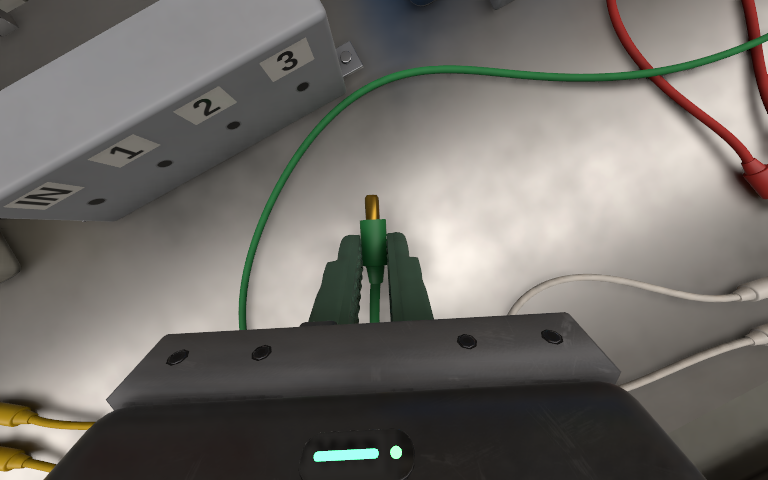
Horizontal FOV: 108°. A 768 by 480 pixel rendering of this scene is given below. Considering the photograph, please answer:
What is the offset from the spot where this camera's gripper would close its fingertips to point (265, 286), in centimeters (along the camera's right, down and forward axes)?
(-9.8, 3.5, 8.1)

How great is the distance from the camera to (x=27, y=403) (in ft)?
0.812

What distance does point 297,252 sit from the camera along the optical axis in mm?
243

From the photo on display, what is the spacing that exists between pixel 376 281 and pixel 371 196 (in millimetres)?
48

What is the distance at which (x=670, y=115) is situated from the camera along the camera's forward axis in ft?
0.787

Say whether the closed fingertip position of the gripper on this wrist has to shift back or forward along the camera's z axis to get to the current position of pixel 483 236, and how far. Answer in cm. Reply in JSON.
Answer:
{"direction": "forward", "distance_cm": 7.9}

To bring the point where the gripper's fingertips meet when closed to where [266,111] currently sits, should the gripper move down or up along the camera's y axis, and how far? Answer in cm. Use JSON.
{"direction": "up", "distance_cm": 9.8}

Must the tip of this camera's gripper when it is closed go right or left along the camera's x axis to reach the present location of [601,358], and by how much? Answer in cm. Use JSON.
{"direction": "right", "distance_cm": 5.4}

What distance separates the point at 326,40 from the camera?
168 millimetres

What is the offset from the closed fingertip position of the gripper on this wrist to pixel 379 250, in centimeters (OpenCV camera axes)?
(0.3, 0.1, -1.0)

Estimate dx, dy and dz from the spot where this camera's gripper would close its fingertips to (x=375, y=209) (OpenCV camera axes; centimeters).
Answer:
(0.1, -2.2, -0.7)

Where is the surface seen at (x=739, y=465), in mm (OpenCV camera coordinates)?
(1430, 907, 1128)

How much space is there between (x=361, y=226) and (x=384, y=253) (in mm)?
20

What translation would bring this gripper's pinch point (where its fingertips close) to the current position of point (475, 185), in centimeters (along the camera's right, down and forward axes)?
(8.4, -5.2, 7.8)

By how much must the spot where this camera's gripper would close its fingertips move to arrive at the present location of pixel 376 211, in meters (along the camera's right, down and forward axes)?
(0.001, -0.021, -0.007)

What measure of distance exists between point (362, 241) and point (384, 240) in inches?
0.48

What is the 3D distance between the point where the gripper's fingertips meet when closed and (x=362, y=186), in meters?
0.094

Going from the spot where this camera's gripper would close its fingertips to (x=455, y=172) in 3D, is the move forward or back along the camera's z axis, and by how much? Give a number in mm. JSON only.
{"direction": "forward", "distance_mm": 77}

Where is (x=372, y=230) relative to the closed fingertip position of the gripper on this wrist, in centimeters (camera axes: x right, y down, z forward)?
(-0.1, -1.0, -1.1)

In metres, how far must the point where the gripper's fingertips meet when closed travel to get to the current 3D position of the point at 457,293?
0.115
